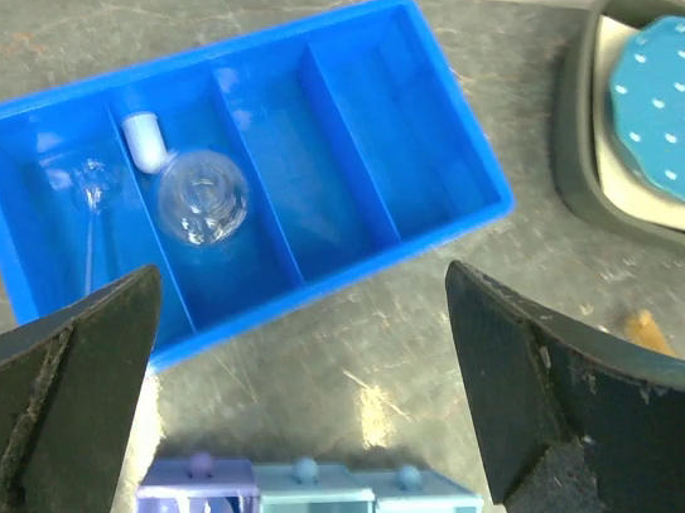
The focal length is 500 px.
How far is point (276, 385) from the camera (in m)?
0.393
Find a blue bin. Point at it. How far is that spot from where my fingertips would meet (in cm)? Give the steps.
Where the fingertips would meet: pixel (303, 276), depth ≈ 14.9 cm
Blue bin: pixel (428, 150), depth ≈ 44.5 cm
Forward = object depth − fingertip depth = 44.5 − 14.9 = 29.6 cm
Right of the fingertips ≈ 10.9 cm
Down from the fingertips ≈ -7.6 cm
Distance = √(forward² + right² + down²) = √(29.6² + 10.9² + (-7.6)²) = 32.4 cm
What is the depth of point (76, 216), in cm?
38.8
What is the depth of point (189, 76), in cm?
37.0
